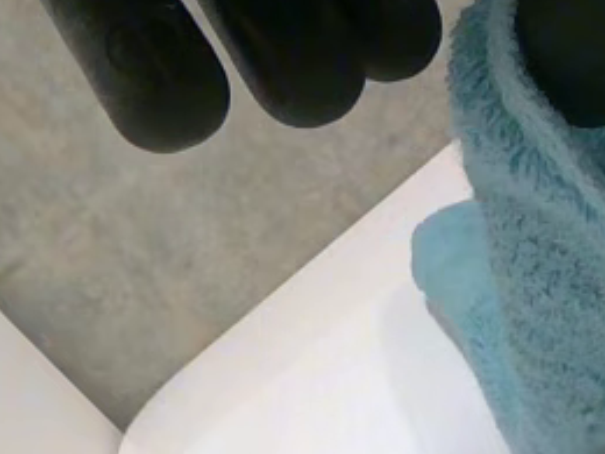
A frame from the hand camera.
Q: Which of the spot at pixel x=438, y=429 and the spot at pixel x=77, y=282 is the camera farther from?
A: spot at pixel x=77, y=282
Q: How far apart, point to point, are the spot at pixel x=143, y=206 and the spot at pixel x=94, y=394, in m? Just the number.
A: 0.144
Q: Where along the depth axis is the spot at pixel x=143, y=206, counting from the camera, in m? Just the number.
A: 0.677
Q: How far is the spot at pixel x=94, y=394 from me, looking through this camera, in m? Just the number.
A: 0.702
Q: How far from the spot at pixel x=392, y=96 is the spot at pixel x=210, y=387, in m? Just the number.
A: 0.240
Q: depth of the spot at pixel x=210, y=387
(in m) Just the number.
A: 0.621
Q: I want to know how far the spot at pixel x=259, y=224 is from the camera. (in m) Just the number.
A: 0.685
